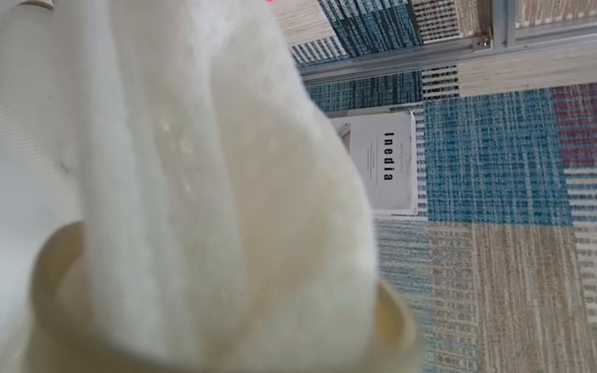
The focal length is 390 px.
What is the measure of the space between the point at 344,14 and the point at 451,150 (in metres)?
0.30

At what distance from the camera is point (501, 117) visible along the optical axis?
74.6 centimetres

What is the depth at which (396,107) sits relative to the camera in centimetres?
81.4

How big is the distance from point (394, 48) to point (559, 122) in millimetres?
287

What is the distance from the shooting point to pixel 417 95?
31.75 inches

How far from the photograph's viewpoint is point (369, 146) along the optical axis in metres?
0.80

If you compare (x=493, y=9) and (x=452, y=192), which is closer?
(x=493, y=9)

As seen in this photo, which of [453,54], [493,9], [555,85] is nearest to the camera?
[493,9]

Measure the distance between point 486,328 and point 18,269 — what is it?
0.64 metres

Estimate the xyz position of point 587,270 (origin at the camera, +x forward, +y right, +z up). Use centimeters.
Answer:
(66.2, 39.0, -10.0)

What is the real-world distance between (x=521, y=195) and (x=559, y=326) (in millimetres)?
174

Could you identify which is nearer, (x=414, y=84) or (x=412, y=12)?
(x=412, y=12)

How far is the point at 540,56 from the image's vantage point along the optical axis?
0.74 meters

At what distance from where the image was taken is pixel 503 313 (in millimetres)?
685

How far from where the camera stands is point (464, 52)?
0.78 meters

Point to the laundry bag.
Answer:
(213, 150)

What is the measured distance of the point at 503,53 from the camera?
2.514 feet

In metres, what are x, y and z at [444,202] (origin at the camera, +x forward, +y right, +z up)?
(0.746, 0.240, -0.018)
